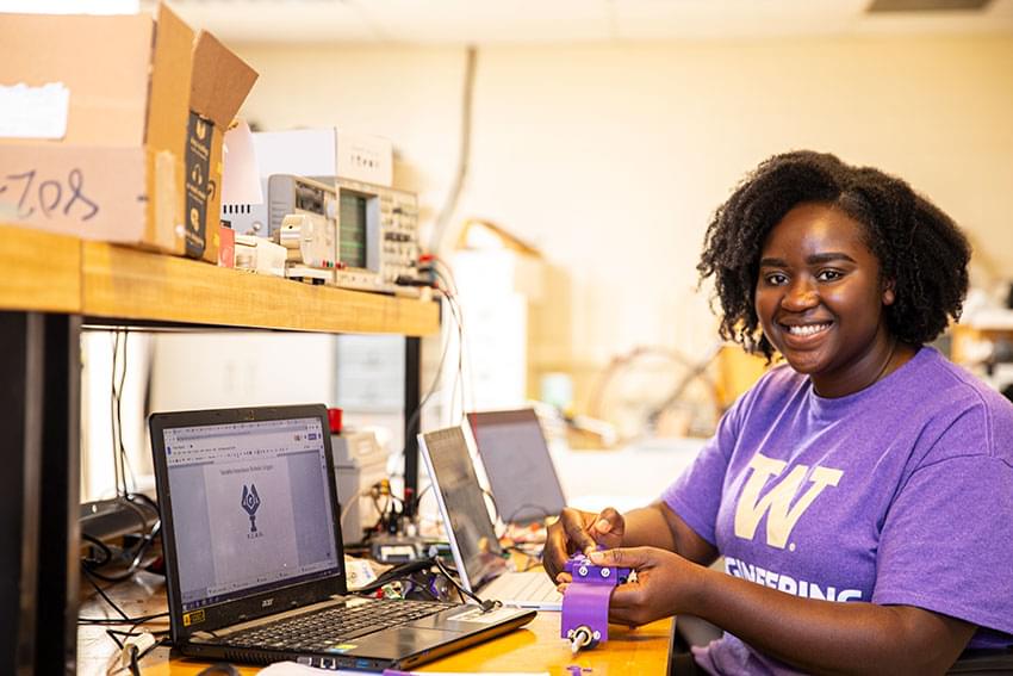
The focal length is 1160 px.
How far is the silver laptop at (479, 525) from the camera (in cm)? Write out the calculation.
Opposite edges: (425, 432), (530, 610)
Actual size ≈ 33.3 cm
Size in the image = √((530 − 425)² + (610 − 432)²) = 207 px
Depth = focal length × actual size ÷ size in the image = 1160 × 33.3 ÷ 207 = 186.6 cm
